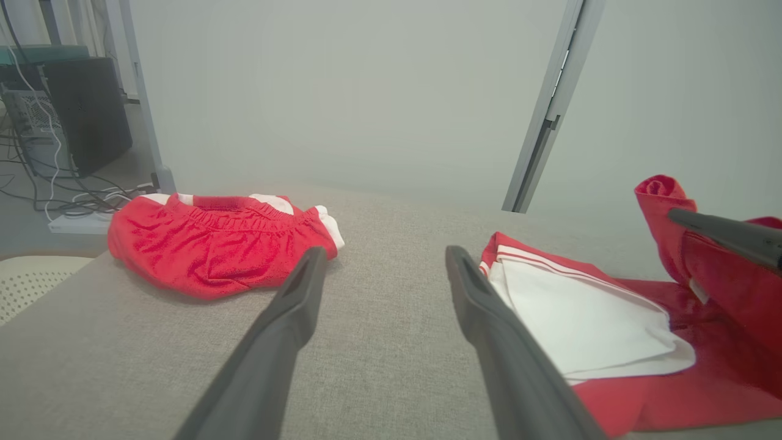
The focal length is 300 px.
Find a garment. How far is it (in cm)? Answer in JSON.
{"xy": [212, 246], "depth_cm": 26.3}
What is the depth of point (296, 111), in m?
0.726
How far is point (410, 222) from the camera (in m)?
0.406
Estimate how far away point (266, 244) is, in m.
0.275
